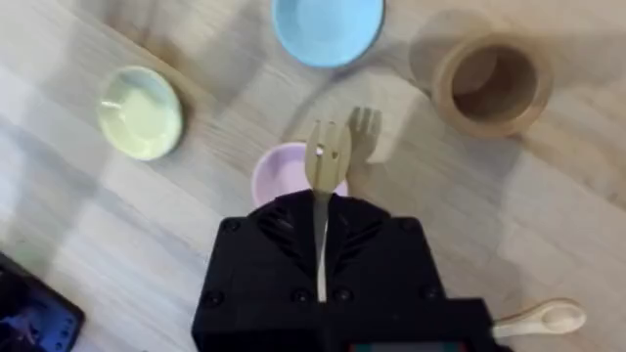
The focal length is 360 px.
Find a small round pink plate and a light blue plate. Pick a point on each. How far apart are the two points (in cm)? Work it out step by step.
Small round pink plate: pixel (279, 176), depth ≈ 29.3 cm
Light blue plate: pixel (327, 28), depth ≈ 26.1 cm
Offset in the image plane ≈ 11.5 cm
Depth offset = 29.3 - 26.1 = 3.2 cm
Distance = √(offset in the image plane² + depth offset²) = √(11.5² + 3.2²) = 11.9 cm
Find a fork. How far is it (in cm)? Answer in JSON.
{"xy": [327, 165], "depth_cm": 20.3}
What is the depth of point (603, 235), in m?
0.252
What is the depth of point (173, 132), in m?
0.300
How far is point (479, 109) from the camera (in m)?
0.230
